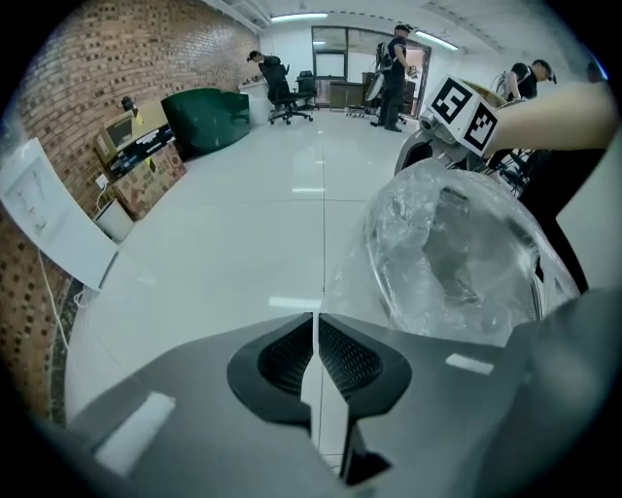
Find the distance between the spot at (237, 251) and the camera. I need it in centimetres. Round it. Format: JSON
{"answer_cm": 47}
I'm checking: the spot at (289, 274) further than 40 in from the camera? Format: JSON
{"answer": false}
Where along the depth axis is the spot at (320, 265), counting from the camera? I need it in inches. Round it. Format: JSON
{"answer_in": 17}
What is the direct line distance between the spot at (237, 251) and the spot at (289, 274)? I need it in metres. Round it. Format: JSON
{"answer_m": 0.21}
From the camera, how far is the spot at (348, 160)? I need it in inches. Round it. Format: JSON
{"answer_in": 35}
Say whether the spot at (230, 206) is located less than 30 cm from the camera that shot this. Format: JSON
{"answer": false}
